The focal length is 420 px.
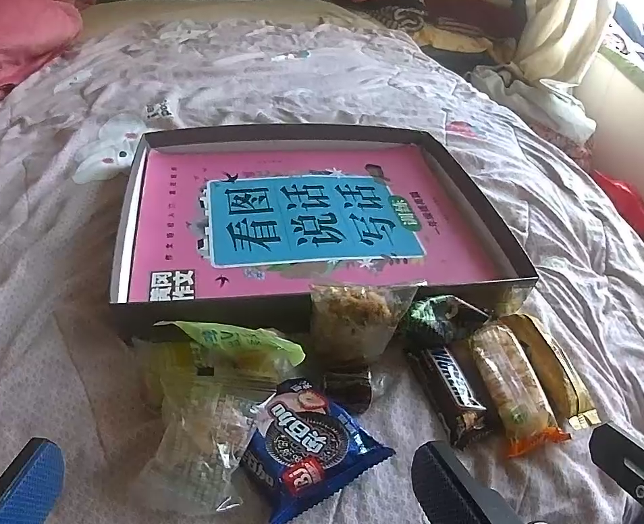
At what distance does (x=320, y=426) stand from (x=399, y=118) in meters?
0.466

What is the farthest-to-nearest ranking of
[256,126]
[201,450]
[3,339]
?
[256,126], [3,339], [201,450]

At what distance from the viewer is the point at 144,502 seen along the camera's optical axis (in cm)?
16.5

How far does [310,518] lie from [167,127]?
42.7 cm

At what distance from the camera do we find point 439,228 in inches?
14.07

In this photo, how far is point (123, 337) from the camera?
0.756 ft

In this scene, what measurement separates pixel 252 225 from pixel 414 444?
202 millimetres

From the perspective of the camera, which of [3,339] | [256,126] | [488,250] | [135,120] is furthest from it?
[135,120]

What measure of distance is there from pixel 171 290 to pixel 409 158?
28.8cm

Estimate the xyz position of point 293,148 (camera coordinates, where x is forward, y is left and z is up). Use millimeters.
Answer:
(420, 26, 117)

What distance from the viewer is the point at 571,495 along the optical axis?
0.203 m

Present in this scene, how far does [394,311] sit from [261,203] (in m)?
0.171

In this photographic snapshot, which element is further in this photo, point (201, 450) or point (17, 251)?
point (17, 251)

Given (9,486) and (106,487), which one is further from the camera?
(106,487)

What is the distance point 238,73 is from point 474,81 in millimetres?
1247

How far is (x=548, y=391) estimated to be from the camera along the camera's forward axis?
0.242 meters

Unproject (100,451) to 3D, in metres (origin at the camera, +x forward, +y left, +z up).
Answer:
(0.177, 0.113, -0.097)

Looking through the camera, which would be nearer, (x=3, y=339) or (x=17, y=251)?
(x=3, y=339)

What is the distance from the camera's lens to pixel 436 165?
42.3cm

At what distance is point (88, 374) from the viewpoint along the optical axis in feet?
0.682

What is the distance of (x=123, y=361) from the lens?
0.724 ft

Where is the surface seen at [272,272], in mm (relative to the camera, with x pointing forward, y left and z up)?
(291, 35, -8)

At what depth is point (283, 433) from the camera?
0.634 ft
